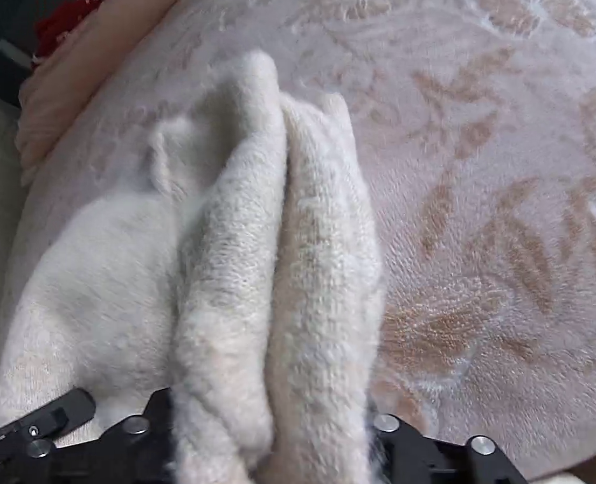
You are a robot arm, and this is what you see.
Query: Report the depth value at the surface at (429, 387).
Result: 10.7 cm
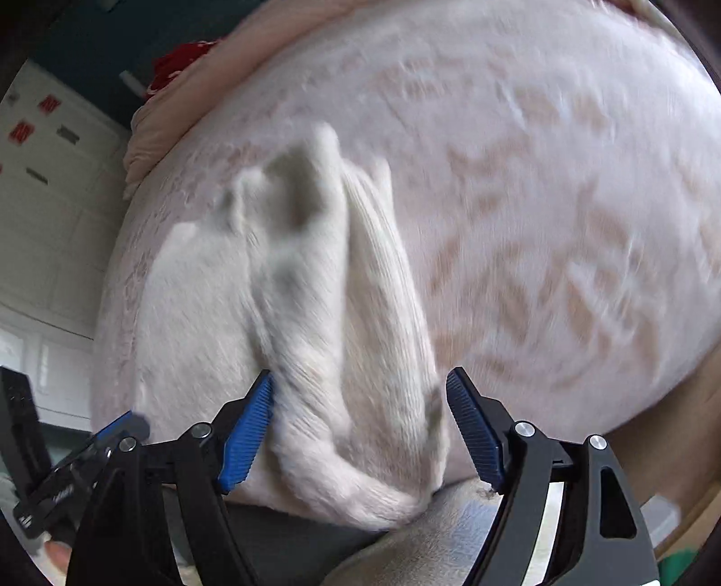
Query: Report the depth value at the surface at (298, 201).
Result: 15.1 cm
